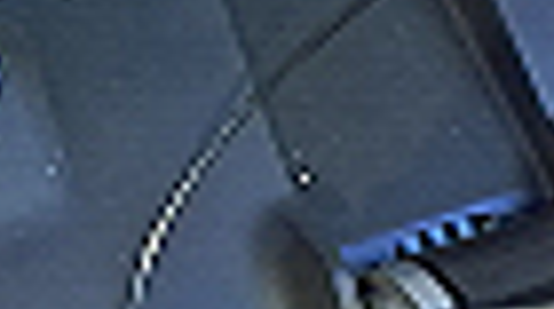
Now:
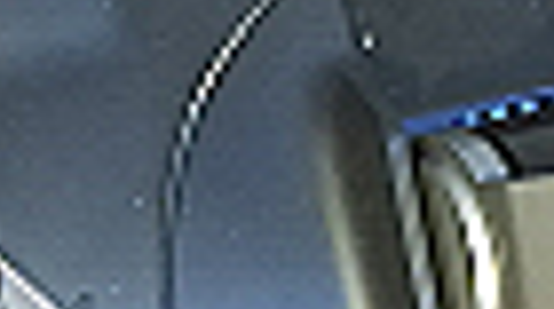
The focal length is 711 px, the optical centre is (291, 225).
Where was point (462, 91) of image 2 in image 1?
[399, 216]
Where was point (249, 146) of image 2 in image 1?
[201, 298]
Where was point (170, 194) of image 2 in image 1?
out of view
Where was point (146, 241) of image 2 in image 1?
out of view
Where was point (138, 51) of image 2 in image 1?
[83, 216]
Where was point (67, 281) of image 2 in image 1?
out of view
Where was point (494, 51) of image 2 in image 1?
[425, 176]
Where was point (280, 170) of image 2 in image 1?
out of view
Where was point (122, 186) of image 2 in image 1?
out of view
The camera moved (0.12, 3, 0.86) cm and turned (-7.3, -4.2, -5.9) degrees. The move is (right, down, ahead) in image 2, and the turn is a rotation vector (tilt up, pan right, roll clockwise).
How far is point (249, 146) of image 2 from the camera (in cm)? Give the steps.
In image 1: (201, 298)
Lens distortion: small
With the camera's turn undone = (201, 298) rotated by (7.3, 4.2, 5.9) degrees = (252, 200)
Parallax in y = 200 - 146 = 54 px
Pixels from centre = 200 - 225 = -25 px
Depth = (focal length * move down - pixels from centre * move ahead) / parallax = (711 * 3 - (-25) * 0.86) / 54 = (2133 - (-21.5)) / 54 = 2154.5 / 54 = 39.9 cm
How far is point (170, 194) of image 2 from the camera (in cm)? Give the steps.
In image 1: out of view, so can't triangulate
Depth ~ 39.2 cm
